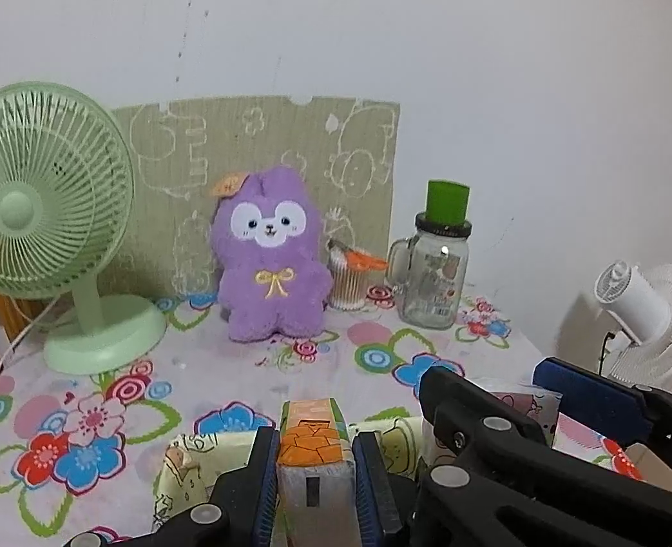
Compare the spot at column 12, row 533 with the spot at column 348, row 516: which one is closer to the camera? The spot at column 348, row 516
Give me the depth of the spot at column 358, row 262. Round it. 50 centimeters
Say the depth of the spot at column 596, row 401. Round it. 11 centimeters
